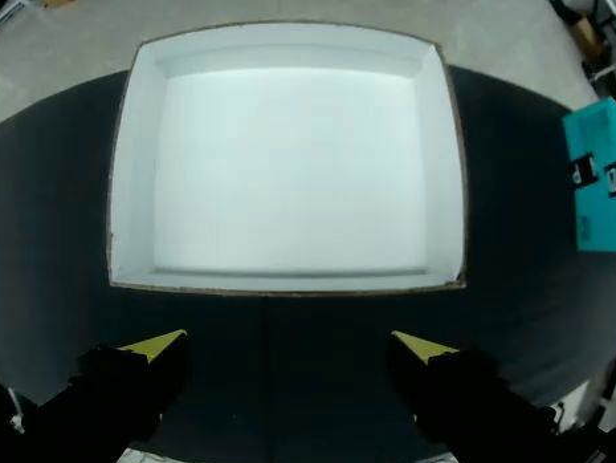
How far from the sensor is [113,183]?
23.9 centimetres

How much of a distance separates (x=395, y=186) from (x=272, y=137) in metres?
0.174

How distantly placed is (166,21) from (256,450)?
75.0 cm

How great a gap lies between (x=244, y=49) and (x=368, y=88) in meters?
0.179

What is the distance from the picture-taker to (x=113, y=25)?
12.49 inches

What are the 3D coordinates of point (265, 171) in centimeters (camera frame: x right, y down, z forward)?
(-5.3, -7.5, 34.6)

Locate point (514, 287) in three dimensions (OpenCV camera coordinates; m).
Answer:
(0.349, 0.093, 0.370)

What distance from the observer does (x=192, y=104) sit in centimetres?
33.9

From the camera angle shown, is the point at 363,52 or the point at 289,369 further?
the point at 289,369

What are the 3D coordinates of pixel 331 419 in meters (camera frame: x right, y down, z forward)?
(0.040, 0.285, 0.355)

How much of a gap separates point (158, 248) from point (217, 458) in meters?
0.371

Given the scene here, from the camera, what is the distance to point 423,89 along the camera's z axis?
32.9cm

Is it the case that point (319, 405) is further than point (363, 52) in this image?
Yes

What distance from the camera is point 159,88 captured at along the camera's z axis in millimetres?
317

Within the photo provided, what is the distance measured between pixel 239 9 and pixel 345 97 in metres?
0.254

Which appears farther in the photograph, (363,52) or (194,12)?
(194,12)

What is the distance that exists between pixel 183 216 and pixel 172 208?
19 millimetres

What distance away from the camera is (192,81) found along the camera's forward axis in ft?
1.112

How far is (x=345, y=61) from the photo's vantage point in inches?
13.17

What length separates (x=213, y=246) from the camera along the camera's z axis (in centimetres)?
34.1

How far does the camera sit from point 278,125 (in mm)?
347
